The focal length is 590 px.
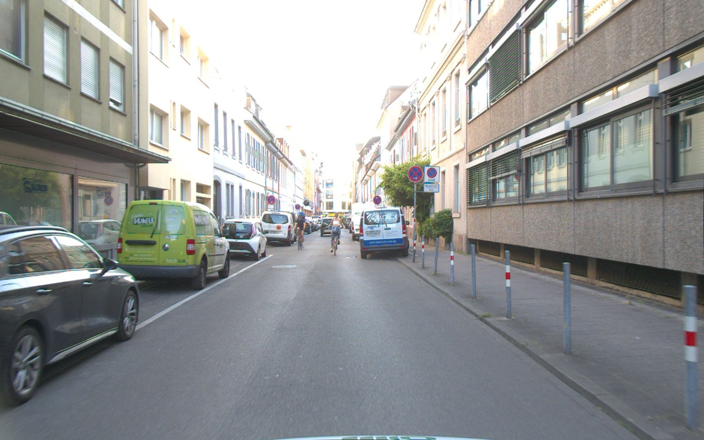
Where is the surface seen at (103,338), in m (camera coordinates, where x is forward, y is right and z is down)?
(6.83, -2.94, 1.34)

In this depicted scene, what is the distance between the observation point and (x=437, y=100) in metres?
29.7

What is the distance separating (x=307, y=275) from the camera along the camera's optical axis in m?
15.4

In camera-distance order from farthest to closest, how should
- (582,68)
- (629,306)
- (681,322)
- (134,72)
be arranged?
(134,72) > (582,68) > (629,306) > (681,322)

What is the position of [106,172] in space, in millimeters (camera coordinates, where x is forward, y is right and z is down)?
(16642, -7070, -1174)

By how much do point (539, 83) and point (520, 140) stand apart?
1745 mm

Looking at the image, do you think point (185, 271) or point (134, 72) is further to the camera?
point (134, 72)

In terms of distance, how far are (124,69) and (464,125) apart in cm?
1250

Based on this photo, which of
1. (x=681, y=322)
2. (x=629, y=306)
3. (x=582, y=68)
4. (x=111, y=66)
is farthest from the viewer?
(x=111, y=66)

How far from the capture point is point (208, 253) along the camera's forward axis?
43.1ft

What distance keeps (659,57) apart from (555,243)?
5.35 m

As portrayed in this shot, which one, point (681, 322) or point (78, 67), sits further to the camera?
point (78, 67)

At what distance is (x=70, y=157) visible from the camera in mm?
14487

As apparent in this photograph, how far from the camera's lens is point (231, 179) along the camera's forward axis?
36.0 metres

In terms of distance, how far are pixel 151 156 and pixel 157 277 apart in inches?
220

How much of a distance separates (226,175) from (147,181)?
15.4 m

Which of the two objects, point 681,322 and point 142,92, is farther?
point 142,92

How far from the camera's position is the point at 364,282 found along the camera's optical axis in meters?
14.1

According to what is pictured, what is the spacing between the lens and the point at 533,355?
258 inches

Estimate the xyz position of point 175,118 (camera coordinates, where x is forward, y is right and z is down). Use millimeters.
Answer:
(23471, -7225, -3686)

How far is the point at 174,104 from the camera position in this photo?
2348 cm

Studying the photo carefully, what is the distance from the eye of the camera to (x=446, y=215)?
2586cm

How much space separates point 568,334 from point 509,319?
126cm
